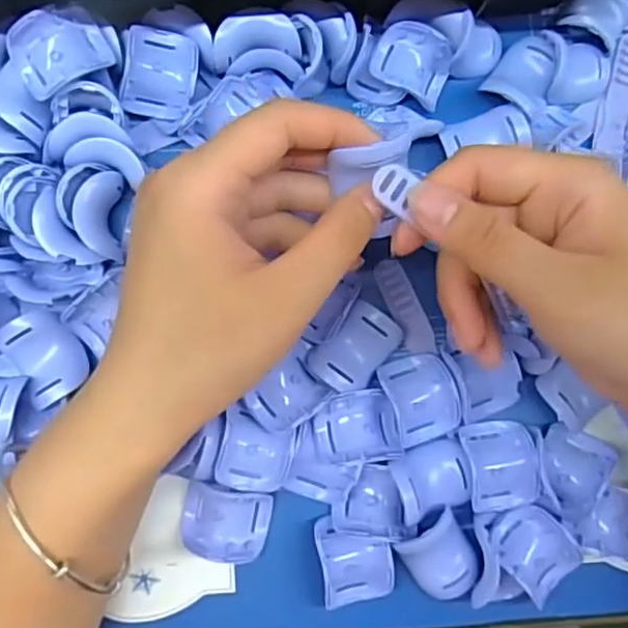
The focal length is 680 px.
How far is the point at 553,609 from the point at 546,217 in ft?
0.60

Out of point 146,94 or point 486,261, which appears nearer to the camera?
point 486,261

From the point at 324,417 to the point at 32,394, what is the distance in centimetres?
12.5

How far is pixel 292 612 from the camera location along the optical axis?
31.2 centimetres

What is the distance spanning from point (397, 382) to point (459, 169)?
0.11 metres

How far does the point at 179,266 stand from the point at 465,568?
0.19m

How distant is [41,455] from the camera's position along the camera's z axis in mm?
237

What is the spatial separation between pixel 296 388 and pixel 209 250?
105 mm

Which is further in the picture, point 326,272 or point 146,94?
point 146,94

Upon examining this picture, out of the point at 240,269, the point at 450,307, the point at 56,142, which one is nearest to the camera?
the point at 240,269

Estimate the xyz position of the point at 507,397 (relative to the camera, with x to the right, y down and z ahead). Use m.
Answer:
(0.087, 0.037, 0.315)

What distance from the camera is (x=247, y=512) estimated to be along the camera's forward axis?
303 millimetres

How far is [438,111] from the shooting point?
327 mm

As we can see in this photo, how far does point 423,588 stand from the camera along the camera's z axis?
306 mm

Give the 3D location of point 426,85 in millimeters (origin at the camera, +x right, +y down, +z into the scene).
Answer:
(53, -108, 320)

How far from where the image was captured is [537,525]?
1.007 feet

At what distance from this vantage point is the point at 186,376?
216 millimetres

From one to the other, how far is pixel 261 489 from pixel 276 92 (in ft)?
0.59

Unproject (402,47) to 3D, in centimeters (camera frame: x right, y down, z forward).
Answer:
(4.1, -12.3, 31.0)

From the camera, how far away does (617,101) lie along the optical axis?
0.33m

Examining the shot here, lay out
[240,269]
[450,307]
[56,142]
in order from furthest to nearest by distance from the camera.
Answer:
[56,142] → [450,307] → [240,269]

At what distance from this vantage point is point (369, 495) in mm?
307

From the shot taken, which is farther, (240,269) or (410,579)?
(410,579)
